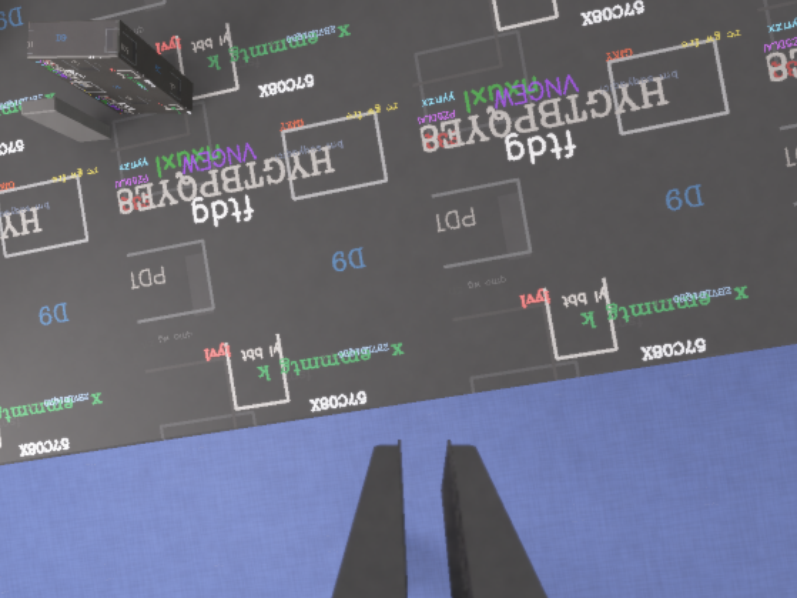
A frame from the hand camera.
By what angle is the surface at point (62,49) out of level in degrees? 2
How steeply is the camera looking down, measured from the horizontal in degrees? 84
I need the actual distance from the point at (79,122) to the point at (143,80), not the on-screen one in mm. 60
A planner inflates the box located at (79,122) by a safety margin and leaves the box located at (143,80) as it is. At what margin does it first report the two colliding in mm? 11
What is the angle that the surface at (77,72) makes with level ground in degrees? 90
